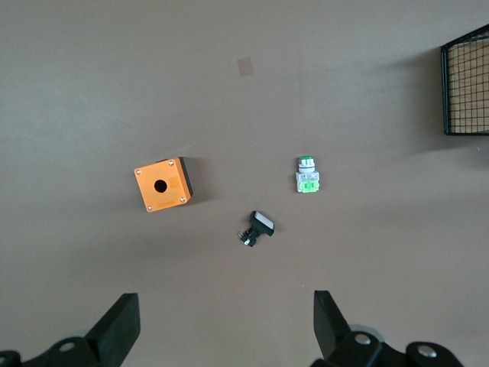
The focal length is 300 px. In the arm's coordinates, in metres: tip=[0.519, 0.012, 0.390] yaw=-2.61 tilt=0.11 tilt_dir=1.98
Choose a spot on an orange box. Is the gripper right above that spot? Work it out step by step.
Orange box: at (163, 183)
Spot straight below the gripper: (244, 179)
Error right in the picture: about -0.136 m
Error up in the picture: about 0.005 m
Picture right, in the arm's axes = (cos(yaw), sin(yaw)) = (cos(-2.61), sin(-2.61)) = (-0.862, -0.507)
Picture up, in the arm's axes = (-sin(yaw), cos(yaw)) = (0.507, -0.862)
Move = error right * picture right + error up * picture up = -0.136 * (-0.862, -0.507) + 0.005 * (0.507, -0.862) = (0.120, 0.065) m
Target = tip + move = (0.519, 0.012) + (0.120, 0.065) = (0.639, 0.077) m
Length of the move = sqrt(0.120^2 + 0.065^2) = 0.136 m
Lined up (within 0.02 m)? 0.136 >= 0.02, so no
